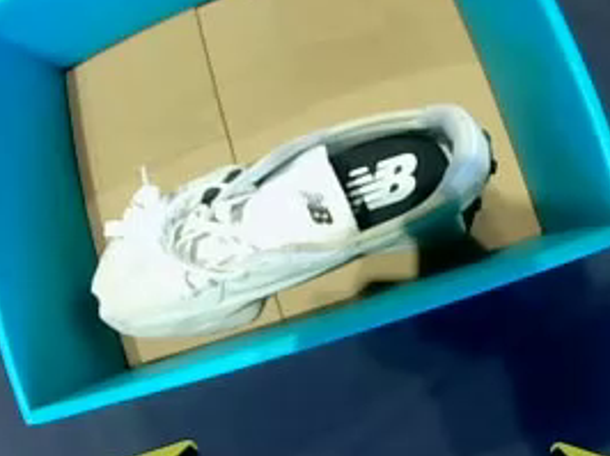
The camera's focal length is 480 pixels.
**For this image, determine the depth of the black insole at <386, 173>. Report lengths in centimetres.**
31.4 centimetres

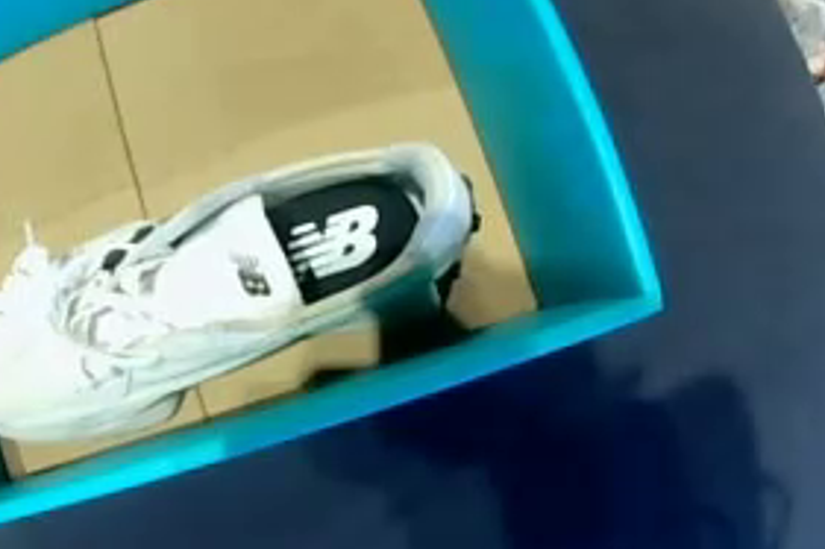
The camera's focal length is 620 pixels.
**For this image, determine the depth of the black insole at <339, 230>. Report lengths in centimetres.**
31.4 centimetres

